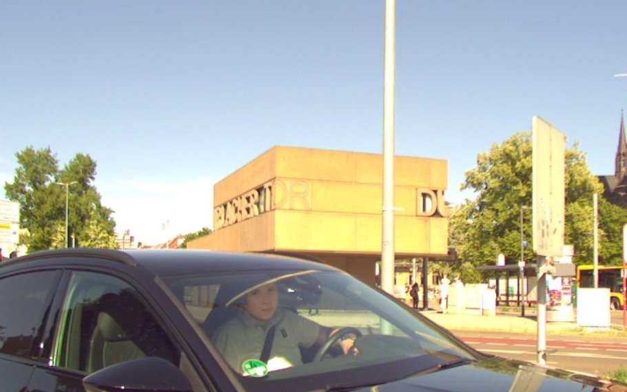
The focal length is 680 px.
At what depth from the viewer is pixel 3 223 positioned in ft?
127

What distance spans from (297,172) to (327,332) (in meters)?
28.3

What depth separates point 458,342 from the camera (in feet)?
10.0

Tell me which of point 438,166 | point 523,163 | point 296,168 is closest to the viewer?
point 296,168

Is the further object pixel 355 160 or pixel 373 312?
pixel 355 160

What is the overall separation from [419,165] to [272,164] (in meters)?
7.54

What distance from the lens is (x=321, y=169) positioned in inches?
1274

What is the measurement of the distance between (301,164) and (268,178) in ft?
5.63

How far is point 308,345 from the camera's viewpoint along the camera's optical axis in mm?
3591

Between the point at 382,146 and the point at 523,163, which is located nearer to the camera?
the point at 382,146

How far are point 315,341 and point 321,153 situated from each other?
94.9 ft

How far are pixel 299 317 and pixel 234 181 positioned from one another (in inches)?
1375

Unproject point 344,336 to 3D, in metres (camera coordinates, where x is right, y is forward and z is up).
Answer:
(0.17, 3.66, -0.74)

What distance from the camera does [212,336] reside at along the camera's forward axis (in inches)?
132

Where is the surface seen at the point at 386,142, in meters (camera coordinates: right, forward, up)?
(1.04, 10.03, 0.74)

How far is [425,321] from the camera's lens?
319 centimetres

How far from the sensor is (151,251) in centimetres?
305

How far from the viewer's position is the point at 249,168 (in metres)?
35.6

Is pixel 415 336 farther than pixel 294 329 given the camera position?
No

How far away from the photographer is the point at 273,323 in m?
3.44

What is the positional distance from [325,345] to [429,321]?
635mm

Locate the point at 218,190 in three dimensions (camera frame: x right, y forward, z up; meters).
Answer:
(-5.75, 41.72, 0.35)

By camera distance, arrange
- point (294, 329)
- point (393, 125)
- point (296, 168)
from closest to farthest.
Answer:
point (294, 329), point (393, 125), point (296, 168)
